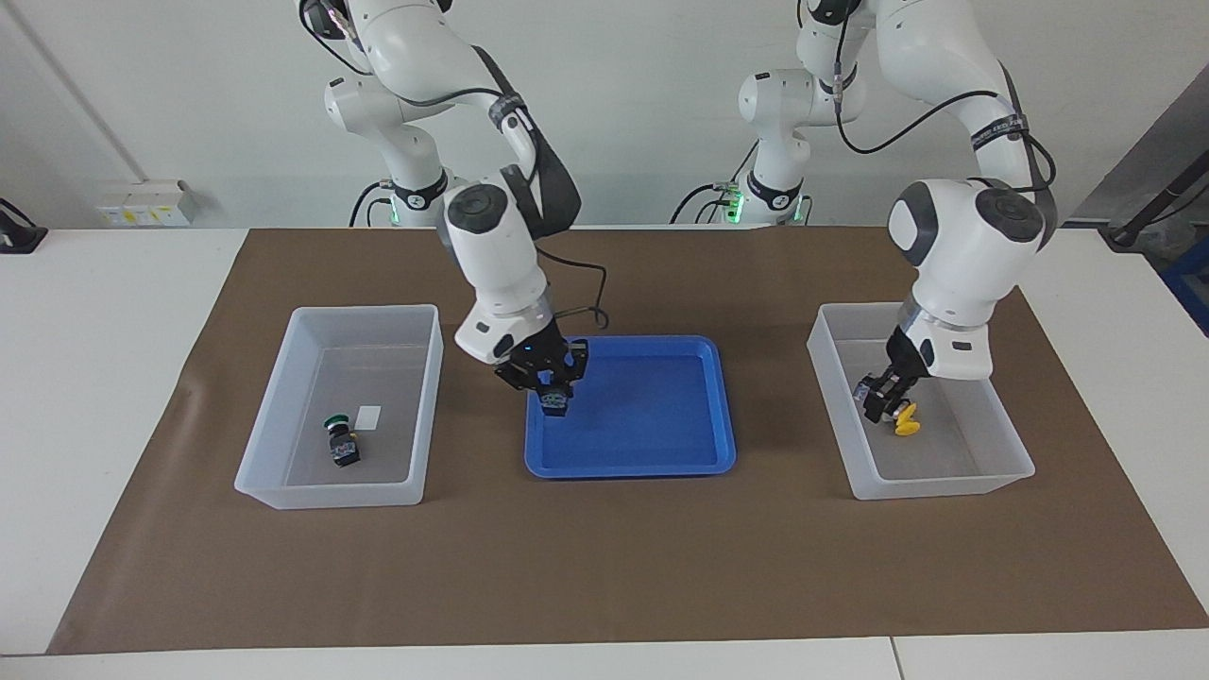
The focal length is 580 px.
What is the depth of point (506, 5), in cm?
146.4
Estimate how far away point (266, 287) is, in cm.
112.7
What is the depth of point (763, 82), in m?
1.113
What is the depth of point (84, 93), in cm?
159.1
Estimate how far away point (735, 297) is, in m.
1.144
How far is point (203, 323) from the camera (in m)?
1.070
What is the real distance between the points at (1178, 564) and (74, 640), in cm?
156.4
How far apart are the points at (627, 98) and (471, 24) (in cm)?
46.9
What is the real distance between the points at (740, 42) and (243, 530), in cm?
157.7
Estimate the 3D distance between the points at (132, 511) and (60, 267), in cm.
61.2
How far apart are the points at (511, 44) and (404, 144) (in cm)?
56.6
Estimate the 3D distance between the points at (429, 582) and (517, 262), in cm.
48.8
